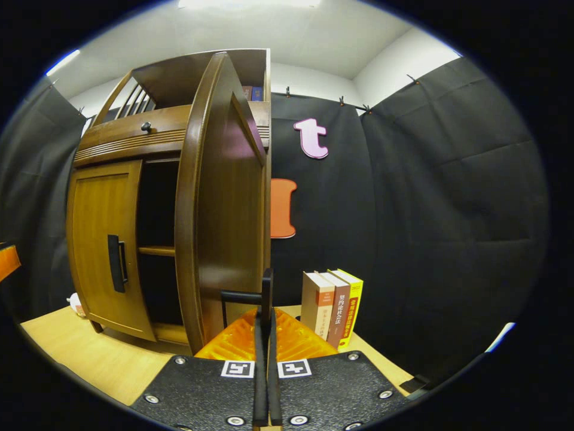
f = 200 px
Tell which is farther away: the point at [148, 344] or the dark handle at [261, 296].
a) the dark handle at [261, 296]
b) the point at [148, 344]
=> b
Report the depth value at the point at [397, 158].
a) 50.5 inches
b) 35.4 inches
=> b
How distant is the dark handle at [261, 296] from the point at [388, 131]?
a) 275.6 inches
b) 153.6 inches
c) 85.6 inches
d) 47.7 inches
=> d
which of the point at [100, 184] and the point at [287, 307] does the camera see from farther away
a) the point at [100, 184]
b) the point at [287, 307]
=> b
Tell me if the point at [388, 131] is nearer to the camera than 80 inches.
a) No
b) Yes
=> b
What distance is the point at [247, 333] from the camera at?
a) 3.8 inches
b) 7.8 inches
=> a
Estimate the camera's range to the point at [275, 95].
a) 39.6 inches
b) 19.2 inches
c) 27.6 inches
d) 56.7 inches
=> a
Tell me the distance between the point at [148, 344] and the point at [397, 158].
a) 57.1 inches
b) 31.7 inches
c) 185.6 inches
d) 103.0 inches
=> a
